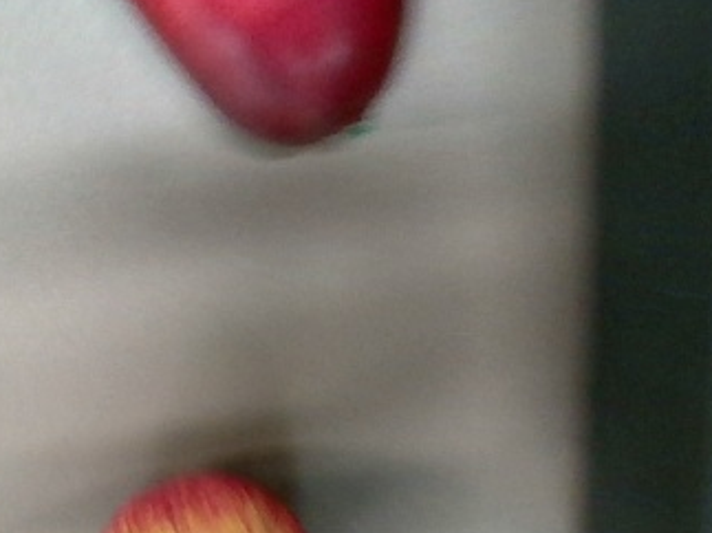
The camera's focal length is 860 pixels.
Input: how far apart the spot at pixel (62, 344) and the spot at pixel (162, 14)
In mm, please. Roughly is fine. Leave out the unit.
Output: 108
Input: What distance is the spot at pixel (186, 362) from the camera at in mm? Roughly is fine. Leave out the unit.
Output: 253
Input: Measure the straight-line distance from the spot at pixel (27, 452) to the spot at pixel (186, 362). In mm, please. Roughly is fine. Leave out the unit.
Output: 59
Input: In three-dimensional space, how far apart are the spot at pixel (320, 454) and the spot at pixel (100, 221) in mm? Roughly is fine. Leave out the unit.
Output: 98
Input: Need to know the nearer one: the spot at pixel (162, 14) or the spot at pixel (27, 452).
Output: spot at pixel (162, 14)
Input: Give me the range from the camera to the spot at pixel (320, 454). In mm, please. Roughly is fine. Leave out the unit.
Output: 266
Input: Guess how far the spot at pixel (100, 221) is from the lens. In mm, please. Roughly is fine. Leave out the unit.
Output: 239
Input: Looking at this photo, what's the depth of the spot at pixel (622, 260) in mm? Roughly is fine. Leave out the unit.
Output: 224
